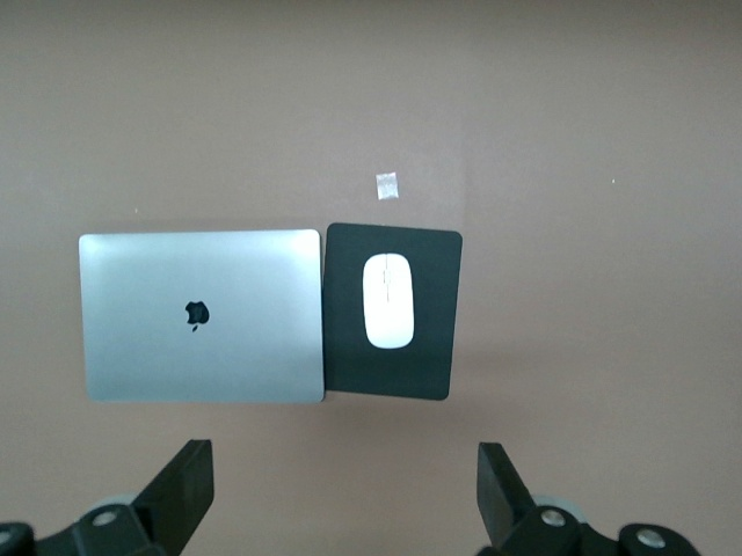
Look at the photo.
> If the white mouse @ [387, 277] and the silver laptop @ [199, 315] were accidentally swapped, on which side of the silver laptop @ [199, 315] would the white mouse @ [387, 277] then be, right or left?
left
> If a plate must go to the left of both the small pale scrap @ [387, 188] and the silver laptop @ [199, 315] in the image, which one must it go beside, the small pale scrap @ [387, 188] or the silver laptop @ [199, 315]?
the silver laptop
> To photograph it on a seamless paper sweep, which of the white mouse @ [387, 277] or the silver laptop @ [199, 315] would need the longer sheet?
the silver laptop
> Suppose a haze effect is added that grows stronger toward the top of the picture; which of the white mouse @ [387, 277] or the small pale scrap @ [387, 188] looks hazier?
the small pale scrap
